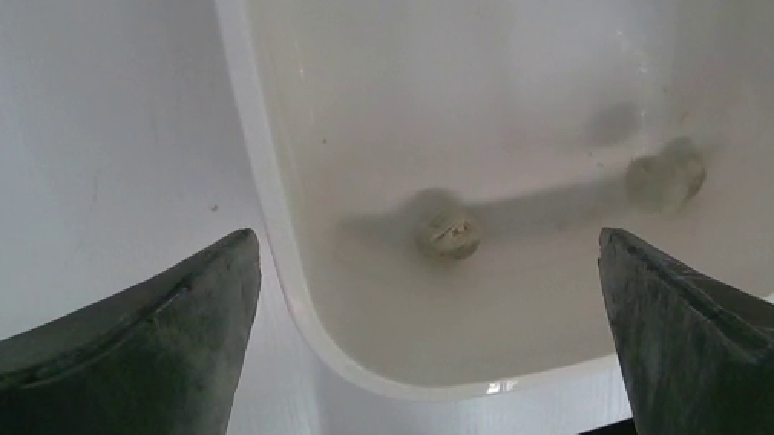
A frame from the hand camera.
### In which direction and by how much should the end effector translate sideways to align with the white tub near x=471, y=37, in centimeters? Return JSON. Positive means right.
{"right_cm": 2.1}

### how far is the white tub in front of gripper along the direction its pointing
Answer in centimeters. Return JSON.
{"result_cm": 16.7}

